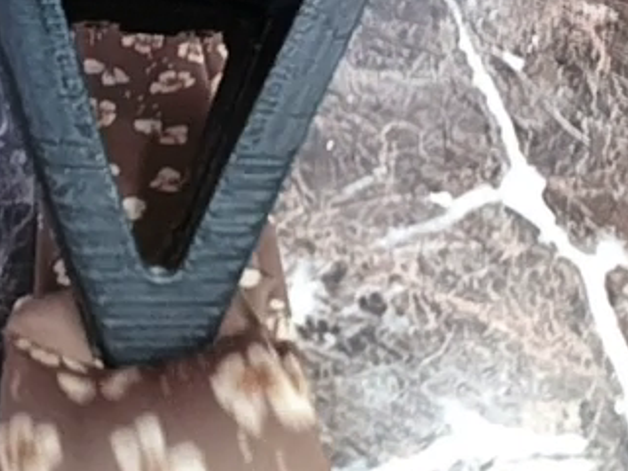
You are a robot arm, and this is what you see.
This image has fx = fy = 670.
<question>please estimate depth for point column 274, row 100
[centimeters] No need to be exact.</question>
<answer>9 cm</answer>
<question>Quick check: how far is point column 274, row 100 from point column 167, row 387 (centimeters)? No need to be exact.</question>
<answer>4 cm</answer>
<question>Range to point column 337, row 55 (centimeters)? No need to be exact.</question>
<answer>10 cm</answer>
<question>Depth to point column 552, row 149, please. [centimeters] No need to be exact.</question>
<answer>18 cm</answer>
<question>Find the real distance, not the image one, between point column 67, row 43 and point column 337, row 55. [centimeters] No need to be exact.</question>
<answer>4 cm</answer>
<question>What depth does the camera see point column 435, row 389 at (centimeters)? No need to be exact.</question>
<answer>13 cm</answer>
